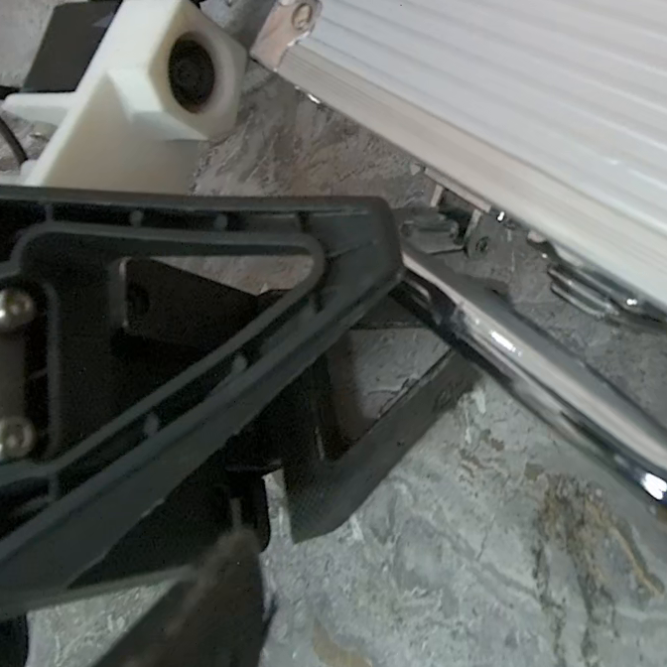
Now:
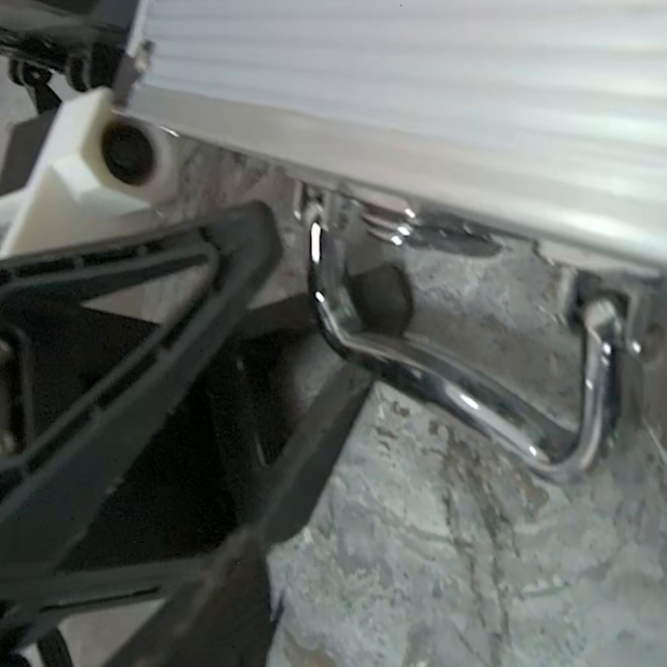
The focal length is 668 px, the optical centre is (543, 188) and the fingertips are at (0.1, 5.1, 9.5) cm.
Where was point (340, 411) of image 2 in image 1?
[420, 425]
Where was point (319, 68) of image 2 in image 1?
[544, 115]
